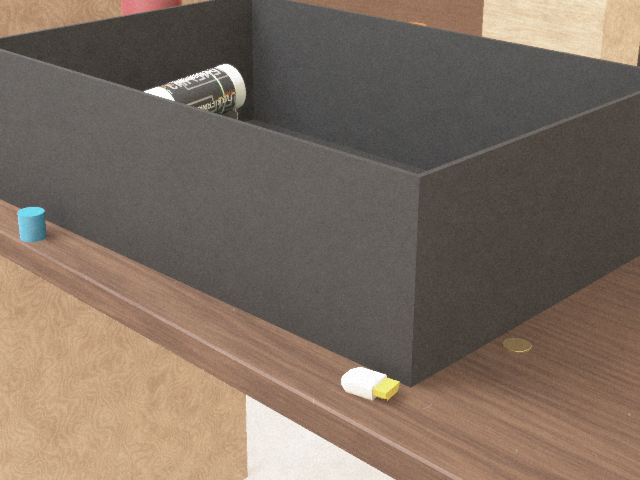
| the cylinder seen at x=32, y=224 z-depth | 110.0 centimeters |
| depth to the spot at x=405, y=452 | 77.1 centimeters |
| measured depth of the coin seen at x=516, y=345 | 90.8 centimeters |
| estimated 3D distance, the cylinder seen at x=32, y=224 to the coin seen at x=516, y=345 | 49.5 centimeters |
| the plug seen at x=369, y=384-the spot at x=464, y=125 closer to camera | the plug seen at x=369, y=384 |
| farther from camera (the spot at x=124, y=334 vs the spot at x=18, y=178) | the spot at x=124, y=334 |
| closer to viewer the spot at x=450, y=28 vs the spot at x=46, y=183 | the spot at x=46, y=183 |
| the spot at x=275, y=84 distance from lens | 144.1 centimeters |
